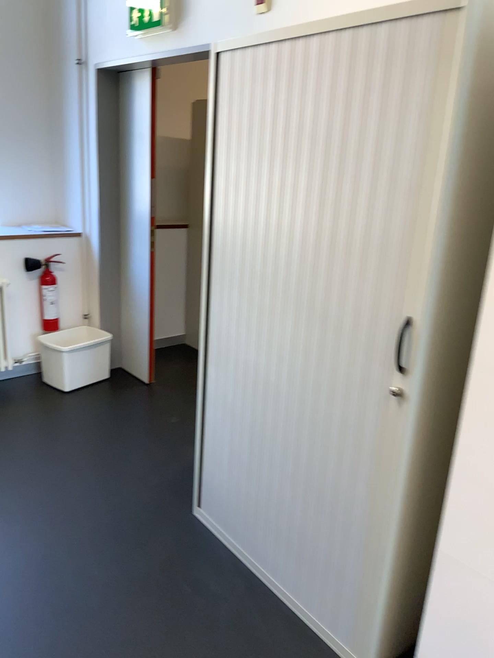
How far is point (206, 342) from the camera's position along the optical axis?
219 centimetres

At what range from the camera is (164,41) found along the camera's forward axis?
9.24ft

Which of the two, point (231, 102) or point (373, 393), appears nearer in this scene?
point (373, 393)

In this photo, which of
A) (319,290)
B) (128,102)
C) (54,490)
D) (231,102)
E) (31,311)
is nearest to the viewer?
(319,290)

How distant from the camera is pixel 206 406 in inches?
87.9

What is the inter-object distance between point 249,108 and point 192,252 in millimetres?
2710

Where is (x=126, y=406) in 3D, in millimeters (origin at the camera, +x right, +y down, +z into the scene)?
(-745, 524, 3408)

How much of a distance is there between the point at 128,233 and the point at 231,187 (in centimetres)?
185

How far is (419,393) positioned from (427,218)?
46 centimetres

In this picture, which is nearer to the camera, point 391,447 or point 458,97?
point 458,97

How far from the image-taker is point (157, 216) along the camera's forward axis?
14.4 ft

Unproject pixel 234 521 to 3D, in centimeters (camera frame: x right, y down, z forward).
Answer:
(-5, 79, 217)

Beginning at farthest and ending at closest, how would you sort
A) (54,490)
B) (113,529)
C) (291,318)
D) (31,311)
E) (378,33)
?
1. (31,311)
2. (54,490)
3. (113,529)
4. (291,318)
5. (378,33)

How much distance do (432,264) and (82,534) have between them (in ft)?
5.79

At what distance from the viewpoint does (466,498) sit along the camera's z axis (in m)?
1.34

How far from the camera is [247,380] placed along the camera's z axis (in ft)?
6.49

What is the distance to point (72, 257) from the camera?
12.5 feet

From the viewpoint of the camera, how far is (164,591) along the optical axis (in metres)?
1.98

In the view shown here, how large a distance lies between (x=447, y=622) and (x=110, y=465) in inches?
70.4

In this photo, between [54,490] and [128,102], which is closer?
[54,490]

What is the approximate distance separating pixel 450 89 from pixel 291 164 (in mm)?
549

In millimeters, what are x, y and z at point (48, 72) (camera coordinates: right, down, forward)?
(-1380, -1751, 3844)

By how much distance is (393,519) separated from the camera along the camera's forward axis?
5.05 ft
